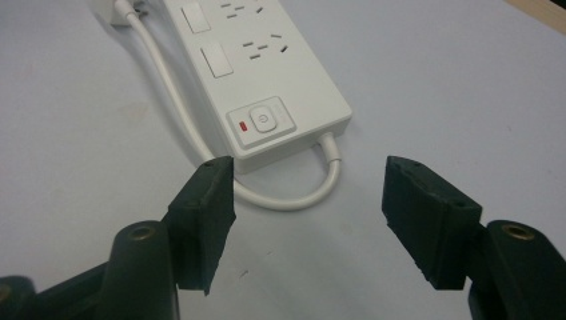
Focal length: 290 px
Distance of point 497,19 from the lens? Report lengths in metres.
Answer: Roughly 0.295 m.
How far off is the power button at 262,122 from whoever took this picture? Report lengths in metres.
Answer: Roughly 0.183 m.
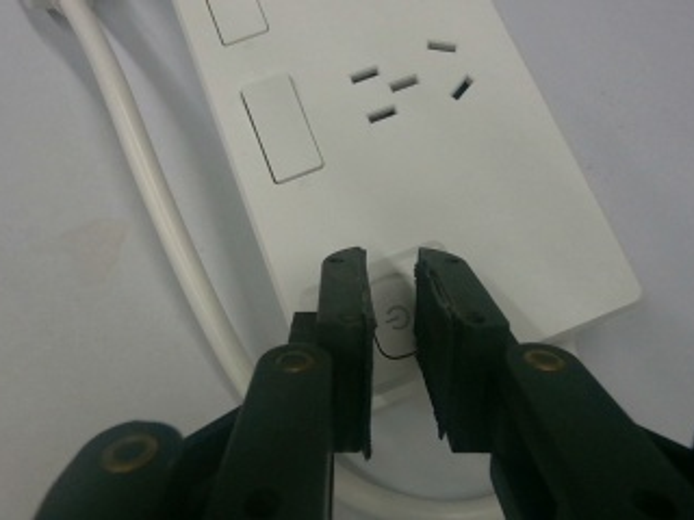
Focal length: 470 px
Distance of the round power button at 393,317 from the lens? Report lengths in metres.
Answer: Roughly 0.095 m.
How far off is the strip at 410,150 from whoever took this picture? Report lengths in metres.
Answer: Roughly 0.124 m.
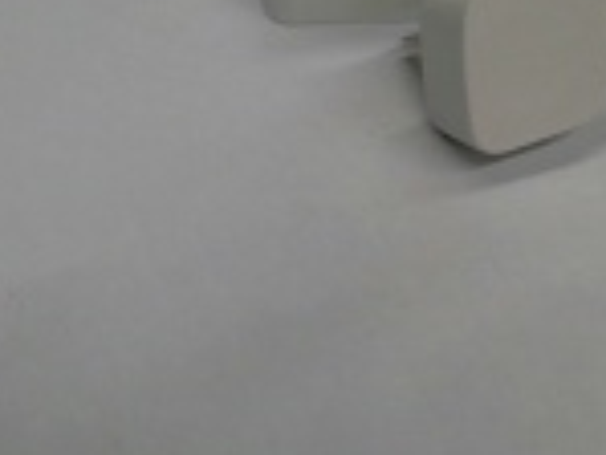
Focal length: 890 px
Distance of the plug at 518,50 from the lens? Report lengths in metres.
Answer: Roughly 0.178 m.
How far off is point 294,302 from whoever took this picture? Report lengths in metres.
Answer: Roughly 0.161 m.
